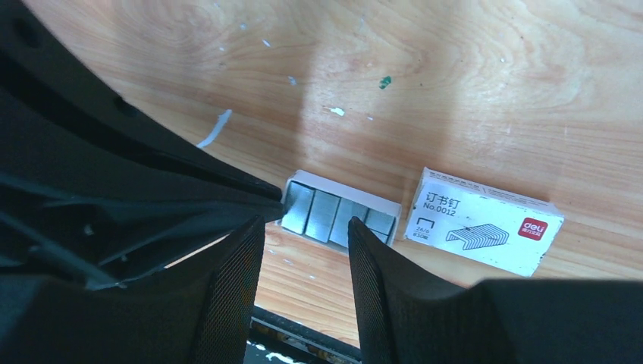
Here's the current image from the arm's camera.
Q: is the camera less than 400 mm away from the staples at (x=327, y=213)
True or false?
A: True
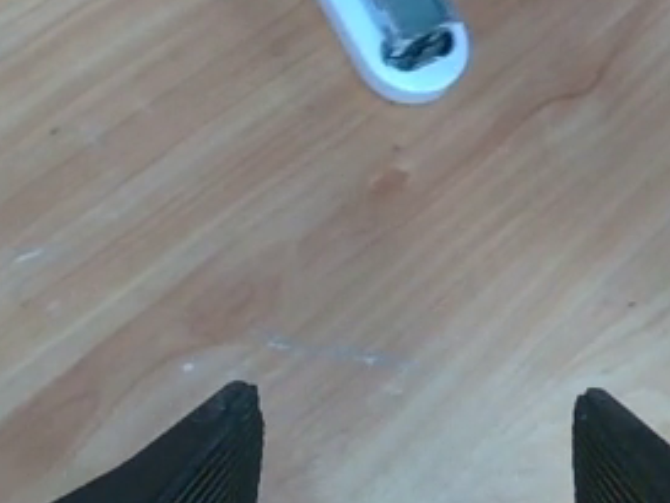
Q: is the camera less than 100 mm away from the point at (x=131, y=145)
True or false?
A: False
